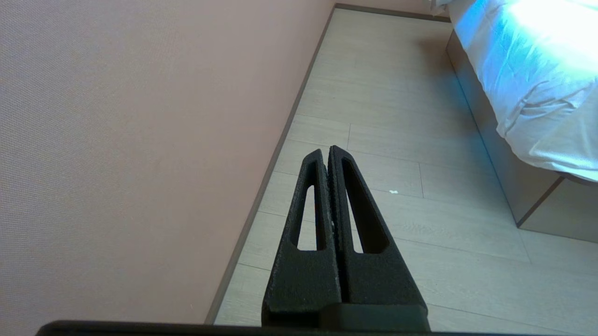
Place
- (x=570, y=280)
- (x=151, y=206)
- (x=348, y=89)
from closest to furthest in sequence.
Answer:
(x=151, y=206), (x=570, y=280), (x=348, y=89)

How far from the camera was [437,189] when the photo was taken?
45.17 inches

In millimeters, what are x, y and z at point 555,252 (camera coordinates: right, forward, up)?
(817, 962, -264)

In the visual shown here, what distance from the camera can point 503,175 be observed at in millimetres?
1161

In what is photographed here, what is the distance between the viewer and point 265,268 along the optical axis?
874 mm

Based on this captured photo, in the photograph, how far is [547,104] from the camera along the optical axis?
0.725 metres

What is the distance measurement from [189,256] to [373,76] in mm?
1572

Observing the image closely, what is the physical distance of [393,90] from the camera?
1.694 meters

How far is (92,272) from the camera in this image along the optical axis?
1.023 feet

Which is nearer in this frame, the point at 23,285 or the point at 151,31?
the point at 23,285

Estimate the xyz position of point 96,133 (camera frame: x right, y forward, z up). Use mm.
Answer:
(-192, 285, 35)

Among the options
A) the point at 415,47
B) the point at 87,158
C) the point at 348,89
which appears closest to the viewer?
the point at 87,158

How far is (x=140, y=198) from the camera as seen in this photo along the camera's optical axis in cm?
37.7

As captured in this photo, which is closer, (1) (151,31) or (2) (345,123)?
(1) (151,31)

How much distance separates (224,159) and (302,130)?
2.437 feet

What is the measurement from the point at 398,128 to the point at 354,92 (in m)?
0.359

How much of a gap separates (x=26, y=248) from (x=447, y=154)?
1.368m

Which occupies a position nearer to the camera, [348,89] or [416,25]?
[348,89]

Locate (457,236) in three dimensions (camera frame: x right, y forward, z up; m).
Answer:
(0.516, 0.993, -0.218)

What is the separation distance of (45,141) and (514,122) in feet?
3.238

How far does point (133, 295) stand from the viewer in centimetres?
39.3

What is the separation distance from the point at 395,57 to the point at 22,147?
213.6cm

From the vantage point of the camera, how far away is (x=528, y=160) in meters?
0.832
